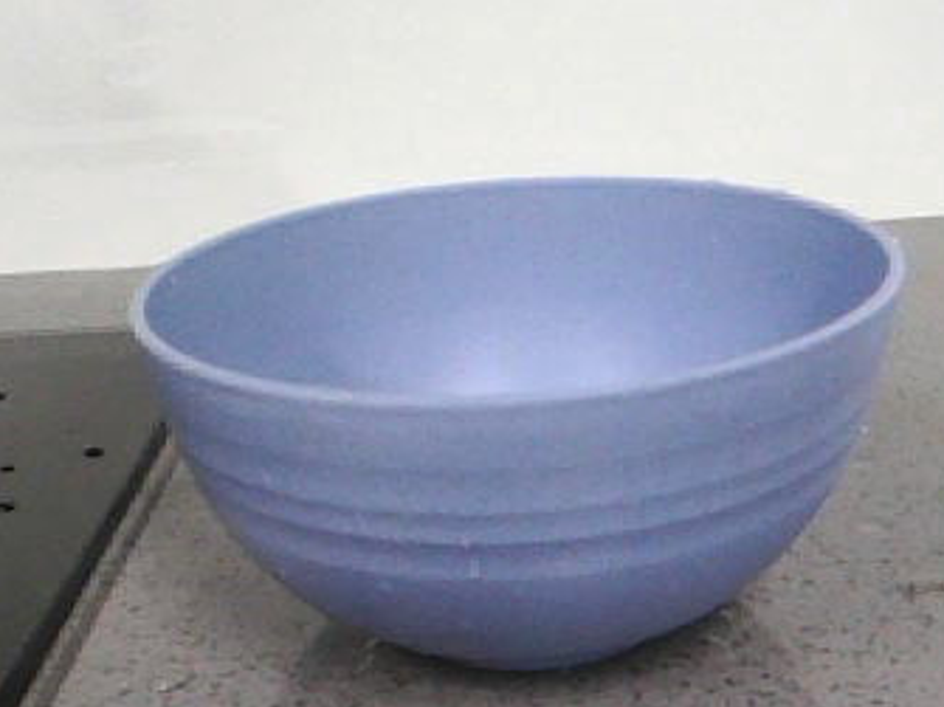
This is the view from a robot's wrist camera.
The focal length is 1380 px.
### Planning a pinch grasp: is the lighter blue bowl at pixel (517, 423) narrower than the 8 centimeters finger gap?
No.

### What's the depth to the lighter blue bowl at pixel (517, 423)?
About 21.0 centimeters.

